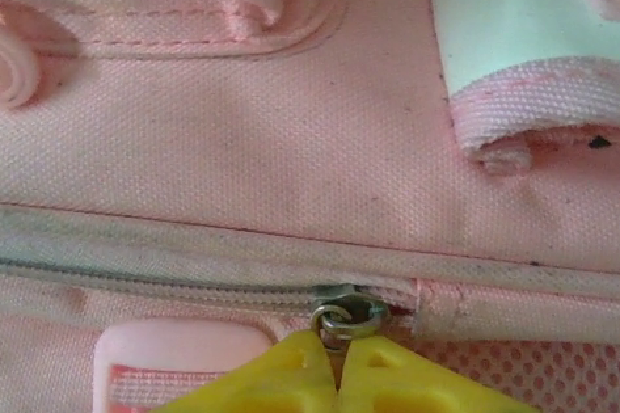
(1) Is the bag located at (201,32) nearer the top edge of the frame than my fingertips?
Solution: Yes.
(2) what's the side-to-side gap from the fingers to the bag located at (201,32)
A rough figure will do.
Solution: It's 3cm to the left.
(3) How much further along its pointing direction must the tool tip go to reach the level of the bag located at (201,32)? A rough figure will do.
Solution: Estimated 4cm.
